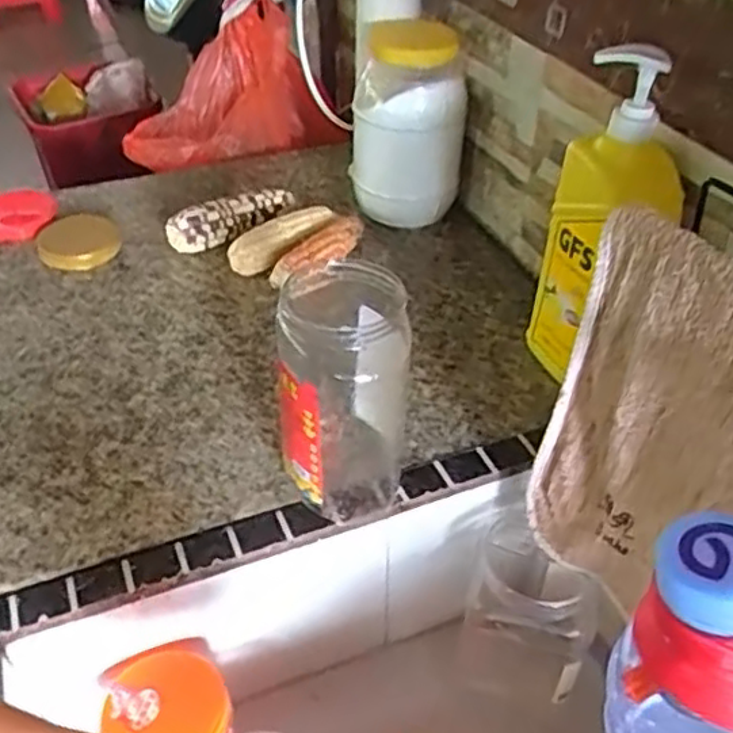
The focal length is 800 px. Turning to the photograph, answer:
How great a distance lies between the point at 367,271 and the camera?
1.835 ft

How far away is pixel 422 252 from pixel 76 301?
37.4cm

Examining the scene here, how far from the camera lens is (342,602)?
26.67 inches

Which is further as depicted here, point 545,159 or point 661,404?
point 545,159

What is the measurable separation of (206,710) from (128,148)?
29.99 inches

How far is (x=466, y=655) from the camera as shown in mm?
710

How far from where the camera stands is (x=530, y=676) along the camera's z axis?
69.1 cm

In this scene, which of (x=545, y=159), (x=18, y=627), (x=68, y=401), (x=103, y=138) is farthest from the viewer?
(x=103, y=138)

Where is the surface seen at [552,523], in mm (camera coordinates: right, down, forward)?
(138, 117, 601)

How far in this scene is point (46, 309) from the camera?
0.788 metres

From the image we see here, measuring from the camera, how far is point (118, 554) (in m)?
0.579

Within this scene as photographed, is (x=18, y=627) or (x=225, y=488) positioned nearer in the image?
(x=18, y=627)

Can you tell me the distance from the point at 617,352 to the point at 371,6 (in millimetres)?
549

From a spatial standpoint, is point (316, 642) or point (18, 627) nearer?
point (18, 627)

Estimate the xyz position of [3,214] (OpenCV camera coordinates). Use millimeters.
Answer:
(-412, -172, 886)

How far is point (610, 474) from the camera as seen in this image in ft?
1.717

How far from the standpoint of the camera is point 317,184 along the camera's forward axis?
3.223 feet

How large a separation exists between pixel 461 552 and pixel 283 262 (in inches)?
12.96

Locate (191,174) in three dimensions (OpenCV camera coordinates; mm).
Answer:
(-223, -246, 1009)

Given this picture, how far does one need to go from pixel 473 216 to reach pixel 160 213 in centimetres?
37.4

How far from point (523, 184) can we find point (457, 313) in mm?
151

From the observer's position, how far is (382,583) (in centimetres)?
68.2

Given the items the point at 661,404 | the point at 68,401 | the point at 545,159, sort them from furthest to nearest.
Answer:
the point at 545,159 > the point at 68,401 > the point at 661,404
